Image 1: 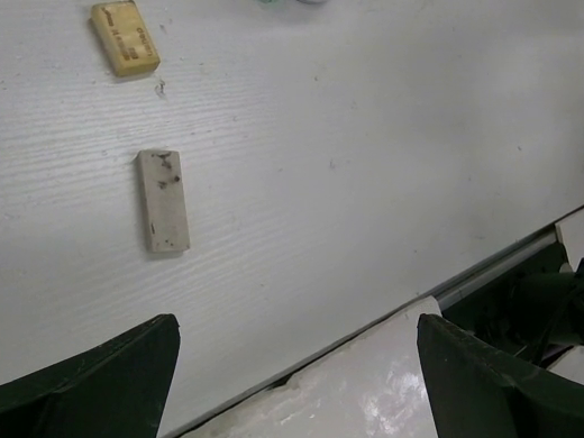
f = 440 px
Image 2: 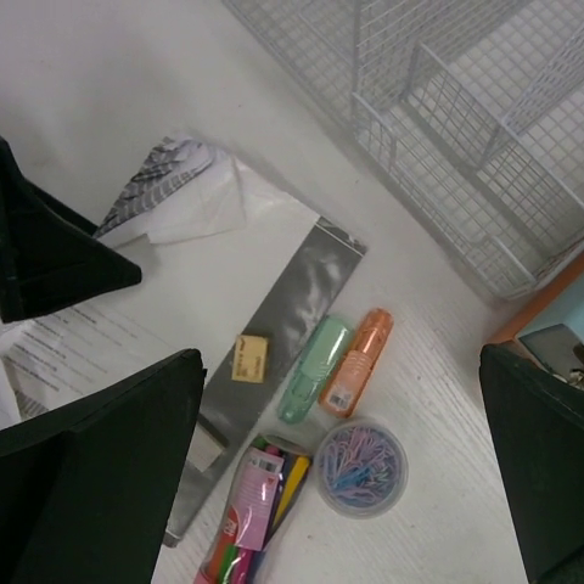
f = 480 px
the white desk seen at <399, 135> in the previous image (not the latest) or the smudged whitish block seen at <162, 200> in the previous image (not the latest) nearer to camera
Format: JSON {"estimate": "smudged whitish block"}
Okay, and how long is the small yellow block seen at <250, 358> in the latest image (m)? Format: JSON {"estimate_m": 0.033}
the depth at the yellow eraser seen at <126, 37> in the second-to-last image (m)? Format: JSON {"estimate_m": 0.224}
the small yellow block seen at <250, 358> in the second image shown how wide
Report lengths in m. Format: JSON {"estimate_m": 0.023}
